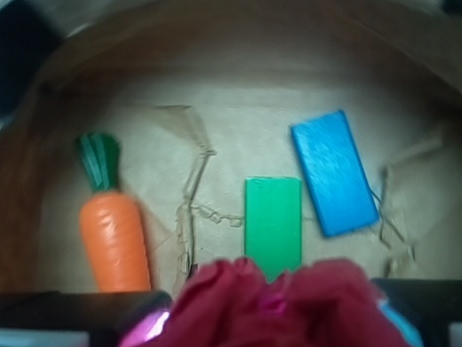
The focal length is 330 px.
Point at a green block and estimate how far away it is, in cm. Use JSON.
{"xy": [273, 220], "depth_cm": 16.8}
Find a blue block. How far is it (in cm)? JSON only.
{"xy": [335, 170], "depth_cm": 16.9}
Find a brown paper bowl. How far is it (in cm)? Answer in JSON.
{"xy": [250, 71], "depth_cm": 18.5}
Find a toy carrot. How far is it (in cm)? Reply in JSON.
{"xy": [115, 240], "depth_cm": 16.1}
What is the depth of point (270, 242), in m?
0.167
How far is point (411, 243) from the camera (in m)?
0.176
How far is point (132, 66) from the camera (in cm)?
18.6
